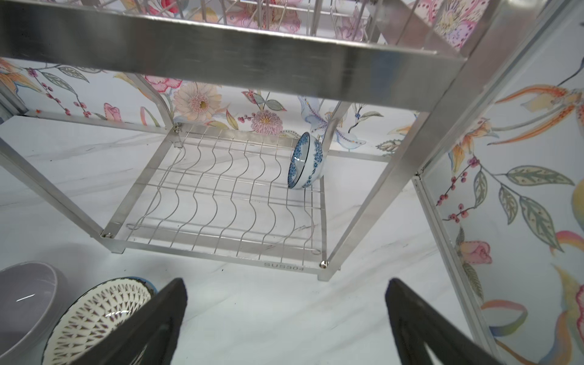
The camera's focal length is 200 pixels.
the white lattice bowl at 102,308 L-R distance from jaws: left: 258 mm
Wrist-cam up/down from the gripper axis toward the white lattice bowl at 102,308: down
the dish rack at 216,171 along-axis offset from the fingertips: 390 mm
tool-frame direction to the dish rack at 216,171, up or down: down
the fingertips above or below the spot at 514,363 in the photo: above
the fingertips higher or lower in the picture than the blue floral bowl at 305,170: lower
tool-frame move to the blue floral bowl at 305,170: right: 43 mm / down: 80 mm / forward: 281 mm
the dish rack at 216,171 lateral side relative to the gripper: left
